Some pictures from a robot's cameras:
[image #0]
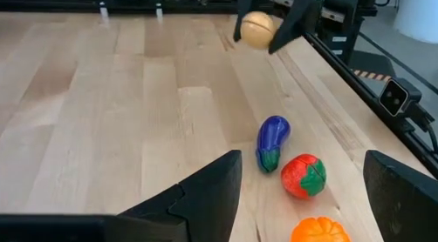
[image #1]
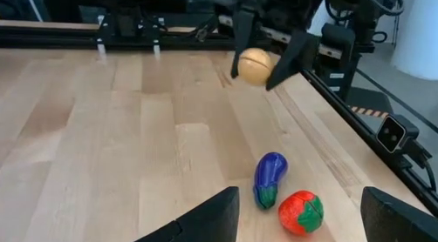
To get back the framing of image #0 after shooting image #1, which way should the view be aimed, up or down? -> down
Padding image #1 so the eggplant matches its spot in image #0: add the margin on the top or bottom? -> bottom
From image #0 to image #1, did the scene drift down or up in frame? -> down
